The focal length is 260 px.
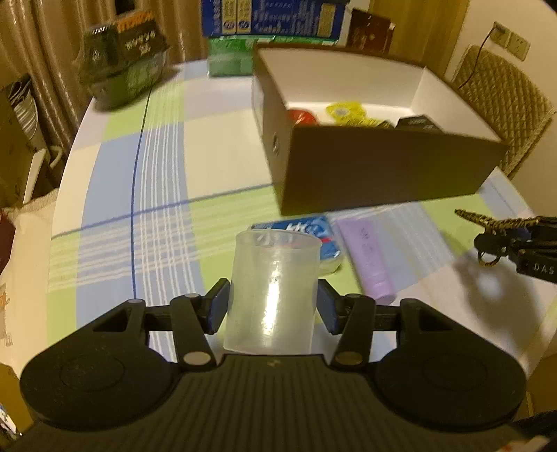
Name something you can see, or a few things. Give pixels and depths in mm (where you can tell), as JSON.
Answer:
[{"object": "quilted chair", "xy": [501, 104]}, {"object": "clip", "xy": [487, 223]}, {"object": "clear plastic cup", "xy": [273, 292]}, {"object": "green box", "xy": [230, 59], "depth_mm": 446}]

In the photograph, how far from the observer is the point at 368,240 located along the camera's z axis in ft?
0.85

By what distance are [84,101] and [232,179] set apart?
1379mm

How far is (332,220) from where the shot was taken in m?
0.29

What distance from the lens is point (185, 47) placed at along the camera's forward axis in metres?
1.08

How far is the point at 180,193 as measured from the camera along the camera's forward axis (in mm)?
300

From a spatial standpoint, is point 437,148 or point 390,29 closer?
point 437,148

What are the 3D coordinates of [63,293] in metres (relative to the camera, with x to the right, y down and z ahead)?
(-0.233, 0.079, 0.210)

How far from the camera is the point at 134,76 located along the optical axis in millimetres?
378

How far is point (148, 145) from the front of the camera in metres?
0.35

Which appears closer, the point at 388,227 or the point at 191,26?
the point at 388,227

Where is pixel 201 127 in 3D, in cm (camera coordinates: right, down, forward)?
(-11.3, -14.8, 37.7)

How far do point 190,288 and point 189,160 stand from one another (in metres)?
0.18

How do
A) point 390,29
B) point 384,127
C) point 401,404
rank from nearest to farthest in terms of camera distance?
point 401,404 → point 384,127 → point 390,29

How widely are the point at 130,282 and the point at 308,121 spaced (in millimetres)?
318

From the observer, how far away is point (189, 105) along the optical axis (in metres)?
0.41

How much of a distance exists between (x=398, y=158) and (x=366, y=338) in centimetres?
22.2

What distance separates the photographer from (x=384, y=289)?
8.39 inches
